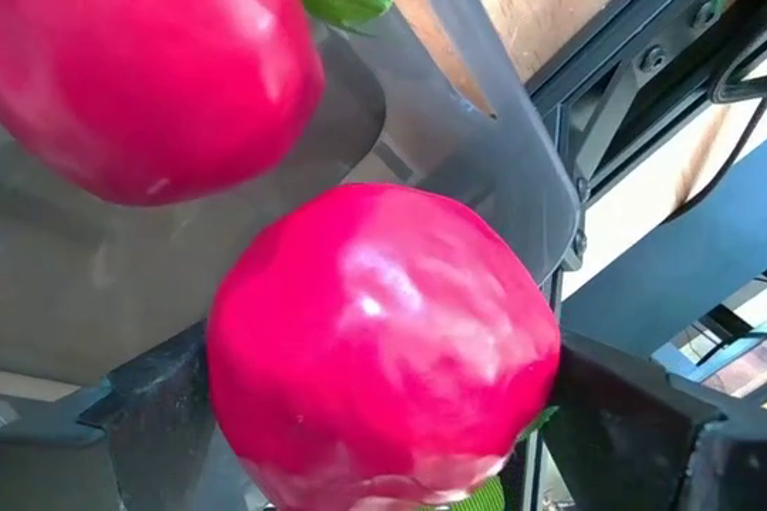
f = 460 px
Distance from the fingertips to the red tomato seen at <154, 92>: 2.8 in.
